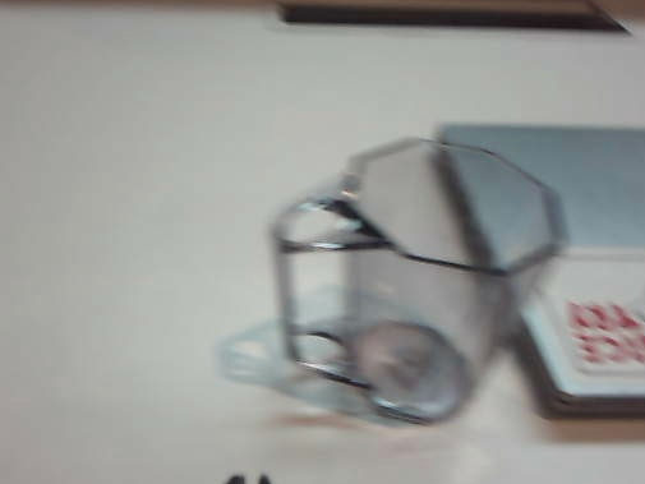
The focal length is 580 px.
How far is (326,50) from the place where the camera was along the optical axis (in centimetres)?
55.2

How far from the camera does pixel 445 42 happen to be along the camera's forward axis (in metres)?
0.585

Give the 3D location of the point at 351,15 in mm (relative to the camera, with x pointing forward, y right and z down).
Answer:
(619, 30, -236)

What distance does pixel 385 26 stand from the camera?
1.985ft

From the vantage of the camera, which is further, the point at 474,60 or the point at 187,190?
the point at 474,60

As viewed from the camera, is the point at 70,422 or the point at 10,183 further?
the point at 10,183

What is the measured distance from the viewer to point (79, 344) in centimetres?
27.9

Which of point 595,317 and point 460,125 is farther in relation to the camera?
point 460,125

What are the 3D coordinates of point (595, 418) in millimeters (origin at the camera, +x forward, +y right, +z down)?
(270, 126, 82)

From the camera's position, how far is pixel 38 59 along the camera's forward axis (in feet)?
1.618

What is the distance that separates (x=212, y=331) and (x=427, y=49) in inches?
15.45

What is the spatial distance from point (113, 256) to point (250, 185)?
0.103 m

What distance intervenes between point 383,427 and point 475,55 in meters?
0.421

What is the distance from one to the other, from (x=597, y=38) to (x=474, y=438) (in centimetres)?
51.5

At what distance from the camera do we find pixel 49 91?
45.6 cm

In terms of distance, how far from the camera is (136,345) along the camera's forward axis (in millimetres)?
281

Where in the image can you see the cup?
[418,284]

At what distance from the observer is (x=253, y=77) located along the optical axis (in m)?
0.501
